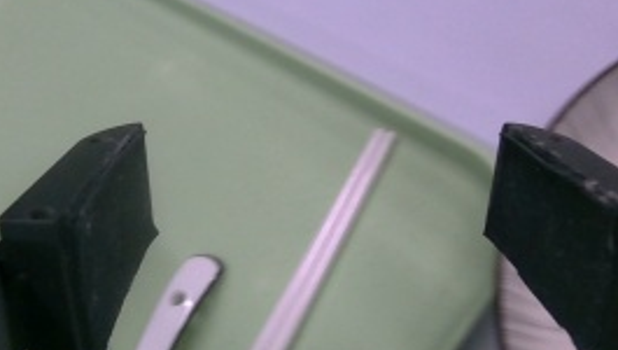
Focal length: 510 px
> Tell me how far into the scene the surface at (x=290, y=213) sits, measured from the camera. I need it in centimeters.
Approx. 19.7 centimeters
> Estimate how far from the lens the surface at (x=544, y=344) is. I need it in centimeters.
Approx. 13.1 centimeters
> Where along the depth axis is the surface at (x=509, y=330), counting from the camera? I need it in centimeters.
Approx. 12.9 centimeters
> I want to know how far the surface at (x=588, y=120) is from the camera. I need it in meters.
Approx. 0.152 meters
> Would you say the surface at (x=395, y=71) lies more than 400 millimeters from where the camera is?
Nope
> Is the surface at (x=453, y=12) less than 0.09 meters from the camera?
Nope
